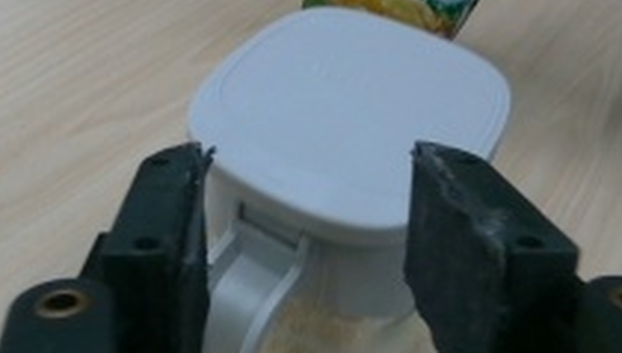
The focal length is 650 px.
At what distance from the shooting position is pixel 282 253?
0.166 metres

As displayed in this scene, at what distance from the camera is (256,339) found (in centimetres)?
15.6

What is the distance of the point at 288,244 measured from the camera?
0.545 feet

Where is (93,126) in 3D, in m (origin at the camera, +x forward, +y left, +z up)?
(0.326, 0.114, 0.026)

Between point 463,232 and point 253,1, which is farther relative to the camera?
point 253,1

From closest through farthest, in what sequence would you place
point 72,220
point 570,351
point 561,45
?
point 570,351
point 72,220
point 561,45

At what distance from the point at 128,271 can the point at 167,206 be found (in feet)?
0.043

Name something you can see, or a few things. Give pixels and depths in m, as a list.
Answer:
- jar handle (244, 339): 0.159 m

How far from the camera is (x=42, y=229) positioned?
27.5 cm

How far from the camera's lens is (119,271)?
7.6cm

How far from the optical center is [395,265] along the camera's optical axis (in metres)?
0.170

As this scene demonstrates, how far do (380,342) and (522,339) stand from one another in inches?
4.95

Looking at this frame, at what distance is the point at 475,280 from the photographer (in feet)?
0.270

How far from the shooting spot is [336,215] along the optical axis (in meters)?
0.159

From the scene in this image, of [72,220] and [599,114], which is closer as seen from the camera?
[72,220]

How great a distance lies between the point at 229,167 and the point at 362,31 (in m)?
0.082

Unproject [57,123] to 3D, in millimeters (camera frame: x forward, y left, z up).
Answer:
(324, 132, 28)

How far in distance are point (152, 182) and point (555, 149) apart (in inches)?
11.89
